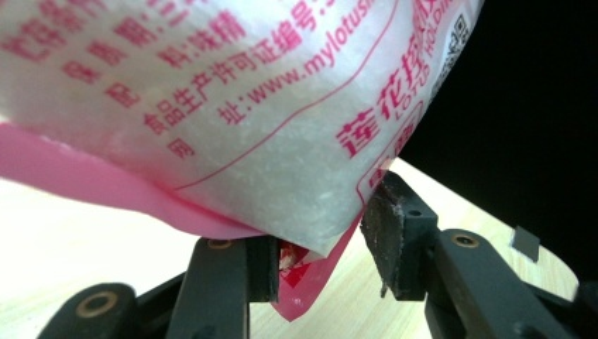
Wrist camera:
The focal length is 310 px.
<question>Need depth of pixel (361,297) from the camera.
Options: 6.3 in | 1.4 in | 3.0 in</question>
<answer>6.3 in</answer>
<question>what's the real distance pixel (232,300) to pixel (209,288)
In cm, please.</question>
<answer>0.5 cm.</answer>
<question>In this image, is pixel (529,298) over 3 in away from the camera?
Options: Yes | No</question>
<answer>No</answer>
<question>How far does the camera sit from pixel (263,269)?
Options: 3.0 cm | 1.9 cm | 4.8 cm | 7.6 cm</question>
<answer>7.6 cm</answer>
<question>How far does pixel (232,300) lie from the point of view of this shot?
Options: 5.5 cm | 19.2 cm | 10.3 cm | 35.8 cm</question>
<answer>5.5 cm</answer>
